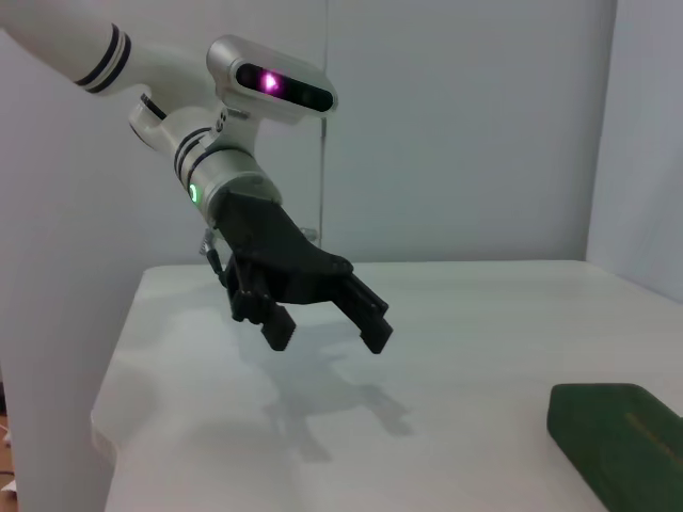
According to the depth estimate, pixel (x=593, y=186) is 33.8 inches from the camera.
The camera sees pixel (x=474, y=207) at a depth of 32.4 inches.
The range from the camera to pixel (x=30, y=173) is 26.2 inches.
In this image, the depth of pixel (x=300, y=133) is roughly 28.5 inches.
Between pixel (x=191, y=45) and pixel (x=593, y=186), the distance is 21.1 inches.
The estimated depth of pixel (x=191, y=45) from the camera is 26.1 inches.
